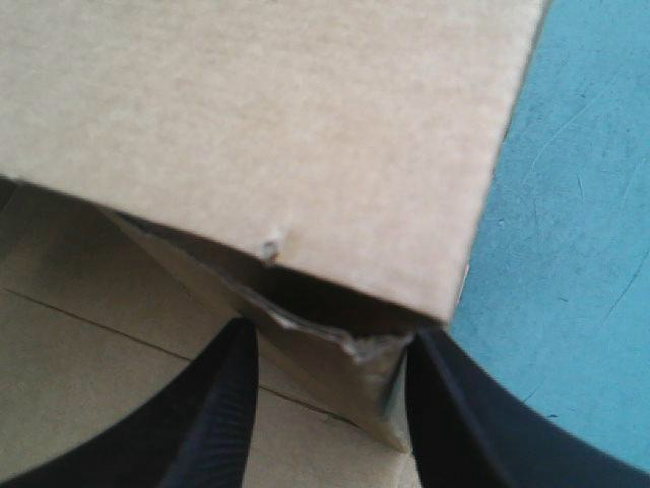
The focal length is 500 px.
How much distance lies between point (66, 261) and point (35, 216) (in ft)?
0.14

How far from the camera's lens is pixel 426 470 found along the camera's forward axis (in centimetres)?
10.2

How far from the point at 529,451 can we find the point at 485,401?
0.049 ft

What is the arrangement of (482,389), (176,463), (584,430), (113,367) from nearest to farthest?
1. (176,463)
2. (482,389)
3. (584,430)
4. (113,367)

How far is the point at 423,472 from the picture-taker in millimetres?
103

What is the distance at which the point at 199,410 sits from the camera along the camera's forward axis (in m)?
0.08

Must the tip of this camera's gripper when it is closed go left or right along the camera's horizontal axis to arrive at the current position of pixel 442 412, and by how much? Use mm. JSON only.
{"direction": "right", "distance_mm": 19}

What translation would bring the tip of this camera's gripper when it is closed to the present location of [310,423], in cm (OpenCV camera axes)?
(-0.8, 6.9, 12.9)

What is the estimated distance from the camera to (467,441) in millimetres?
74

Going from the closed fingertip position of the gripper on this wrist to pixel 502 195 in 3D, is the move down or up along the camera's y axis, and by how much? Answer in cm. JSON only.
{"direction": "up", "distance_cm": 4.6}

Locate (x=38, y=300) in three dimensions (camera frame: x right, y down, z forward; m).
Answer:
(-0.167, 0.047, 0.296)

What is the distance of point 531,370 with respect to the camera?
246 mm

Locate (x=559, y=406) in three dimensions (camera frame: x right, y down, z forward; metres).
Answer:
(0.111, 0.088, 0.239)

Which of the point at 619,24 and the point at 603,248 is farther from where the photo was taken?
the point at 619,24

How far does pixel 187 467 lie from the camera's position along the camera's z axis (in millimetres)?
65

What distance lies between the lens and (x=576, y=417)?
0.776 feet

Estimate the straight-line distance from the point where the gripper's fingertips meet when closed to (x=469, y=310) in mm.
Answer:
157

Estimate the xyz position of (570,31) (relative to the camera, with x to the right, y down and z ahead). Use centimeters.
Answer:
(15.1, -11.6, 31.0)

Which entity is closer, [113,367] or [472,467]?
[472,467]

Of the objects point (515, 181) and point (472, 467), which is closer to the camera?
point (472, 467)

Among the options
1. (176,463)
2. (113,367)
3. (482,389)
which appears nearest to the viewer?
(176,463)

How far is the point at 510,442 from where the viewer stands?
70mm

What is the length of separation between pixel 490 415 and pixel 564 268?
208mm

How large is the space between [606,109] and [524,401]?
0.17 meters

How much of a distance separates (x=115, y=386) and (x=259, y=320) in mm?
202

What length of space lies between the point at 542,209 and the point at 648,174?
5.9cm

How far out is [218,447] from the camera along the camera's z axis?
0.08 metres
